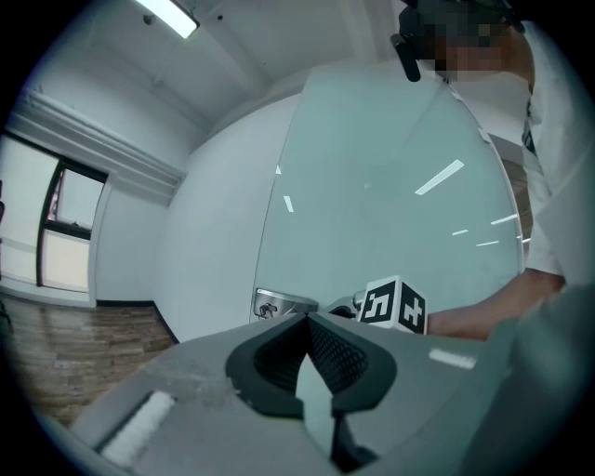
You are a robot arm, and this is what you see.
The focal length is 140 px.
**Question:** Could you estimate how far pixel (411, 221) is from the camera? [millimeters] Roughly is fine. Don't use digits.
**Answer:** three hundred twenty-one millimetres

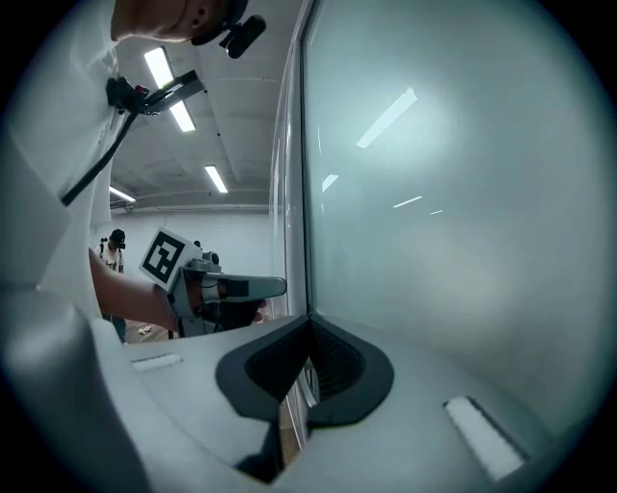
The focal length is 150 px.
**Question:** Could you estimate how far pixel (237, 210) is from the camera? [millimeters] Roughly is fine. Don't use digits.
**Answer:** four thousand three hundred ninety-six millimetres

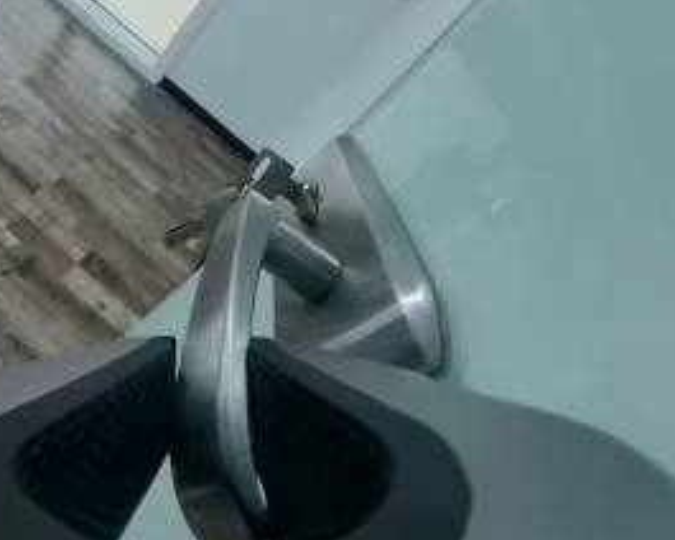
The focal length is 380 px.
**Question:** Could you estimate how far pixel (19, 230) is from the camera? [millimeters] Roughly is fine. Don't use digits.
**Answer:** nine hundred forty-four millimetres

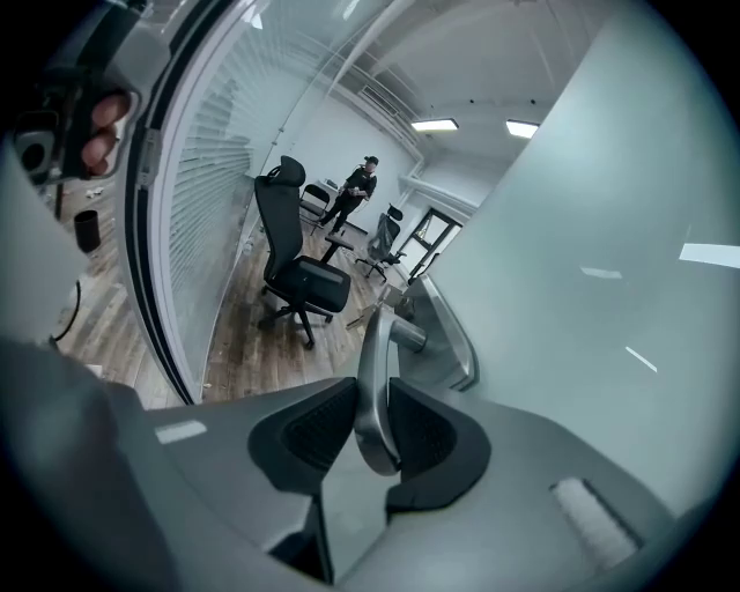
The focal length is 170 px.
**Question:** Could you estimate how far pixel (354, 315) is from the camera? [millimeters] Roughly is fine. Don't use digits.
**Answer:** one thousand seven hundred eighty-five millimetres

